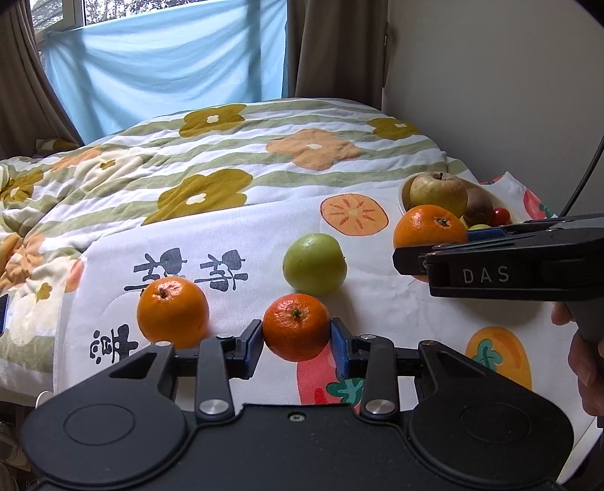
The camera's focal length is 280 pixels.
When the green apple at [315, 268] is moved to the cloth at [116, 74], does it go right or left in the photo?

left

Is the orange at [173, 311] closer to the camera than the cloth at [116, 74]? Answer closer if so, farther if not.

closer

Assess: is the green apple narrow enough for a finger spread of 3 centimeters? Yes or no?

no

If the robot picked up the green apple, would it need to carry it left or right to reach the orange at [173, 311]?

left

Is the cloth at [116, 74] located up or down from the green apple, as seen in the picture?

up

with the cloth at [116, 74] as reference, is the orange at [173, 311] up or down in the image

down

is the cloth at [116, 74] farther from the camera than the green apple or closer? one word please

farther

